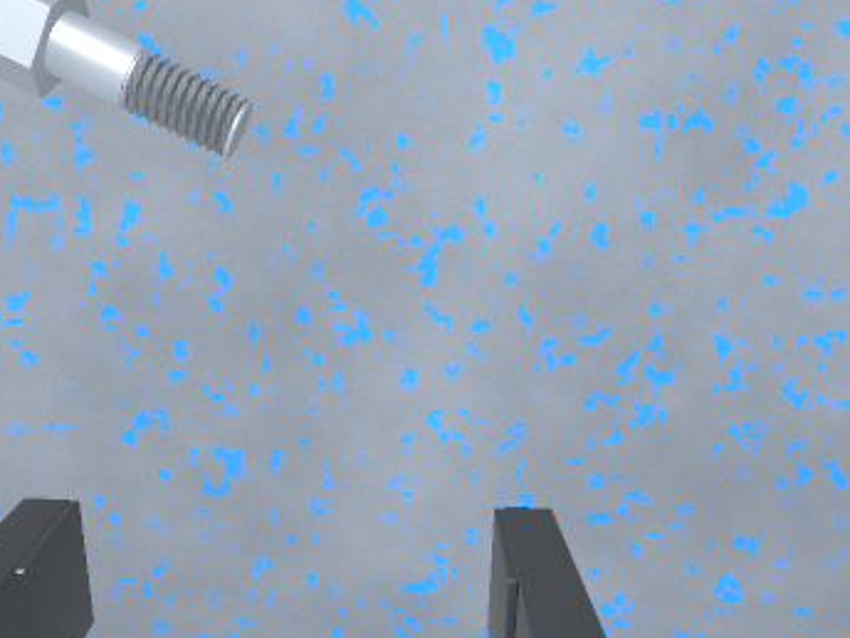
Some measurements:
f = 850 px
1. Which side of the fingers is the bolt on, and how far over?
Left: 59 mm.
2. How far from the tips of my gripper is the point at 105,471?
About 135 mm.
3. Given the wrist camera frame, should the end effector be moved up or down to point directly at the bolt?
Up.
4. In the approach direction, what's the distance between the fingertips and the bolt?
About 93 mm.
